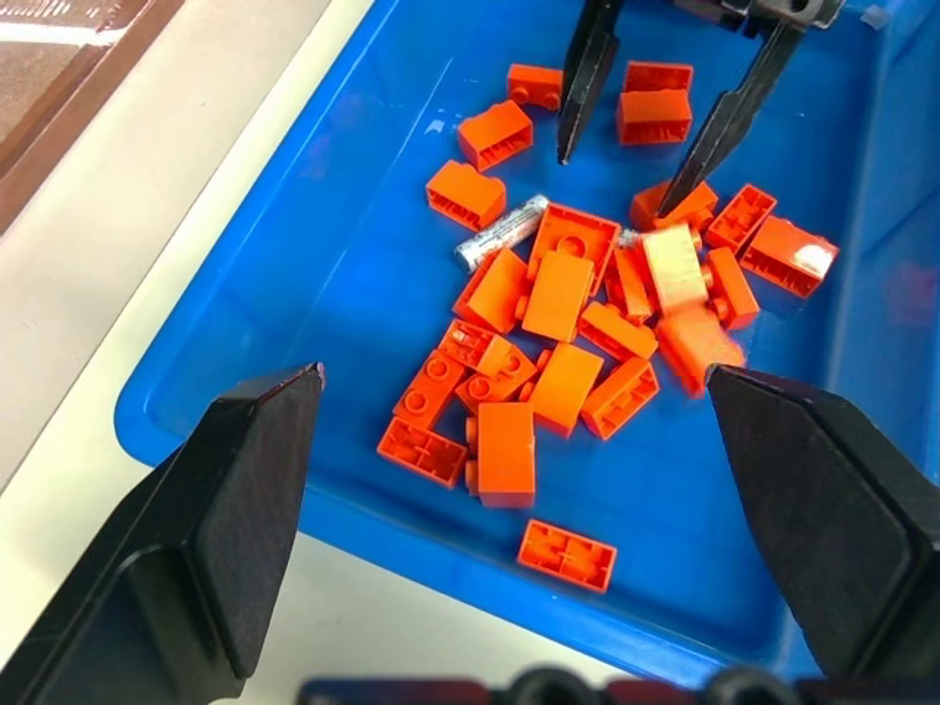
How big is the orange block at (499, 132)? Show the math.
Real size ≈ 3.3 cm
Edge pixels: (463, 151), (528, 118)
Size in the image = sqrt((528 - 463)^2 + (151 - 118)^2) = 73 px
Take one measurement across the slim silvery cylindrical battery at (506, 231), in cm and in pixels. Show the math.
Real size ≈ 4.4 cm
Edge pixels: (460, 262), (546, 206)
Size in the image = sqrt((546 - 460)^2 + (262 - 206)^2) = 103 px
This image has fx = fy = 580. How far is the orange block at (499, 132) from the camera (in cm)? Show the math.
Distance = focal length * real size / size in the image = 580 * 3.3 / 73 = 26.2 cm
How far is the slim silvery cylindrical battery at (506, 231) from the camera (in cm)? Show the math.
Distance = focal length * real size / size in the image = 580 * 4.4 / 103 = 24.8 cm
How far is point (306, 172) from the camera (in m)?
0.213
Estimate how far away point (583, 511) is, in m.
0.202
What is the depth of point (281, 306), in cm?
22.3
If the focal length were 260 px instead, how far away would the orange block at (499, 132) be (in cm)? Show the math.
Distance = focal length * real size / size in the image = 260 * 3.3 / 73 = 11.8 cm
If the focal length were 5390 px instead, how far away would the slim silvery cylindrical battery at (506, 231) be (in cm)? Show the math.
Distance = focal length * real size / size in the image = 5390 * 4.4 / 103 = 230.3 cm
